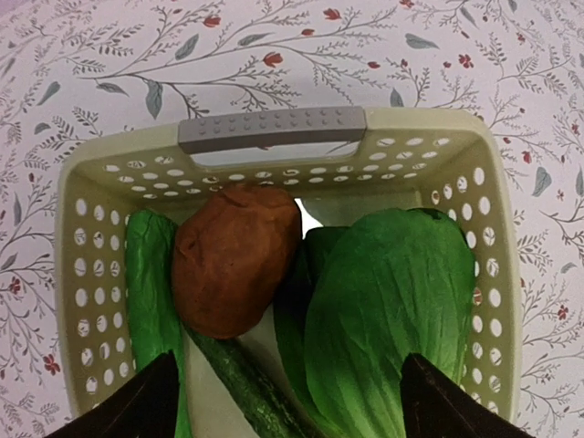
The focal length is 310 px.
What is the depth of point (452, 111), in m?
0.124
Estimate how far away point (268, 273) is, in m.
0.146
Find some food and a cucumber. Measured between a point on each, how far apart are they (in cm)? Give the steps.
Food: pixel (235, 246), depth ≈ 14.4 cm
Cucumber: pixel (270, 414), depth ≈ 14.7 cm
Difference in the image plane ≈ 9.6 cm
Depth difference = 14.7 - 14.4 = 0.3 cm
Straight-line distance = √(difference in the image plane² + depth difference²) = √(9.6² + 0.3²) = 9.6 cm
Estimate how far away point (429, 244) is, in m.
0.123
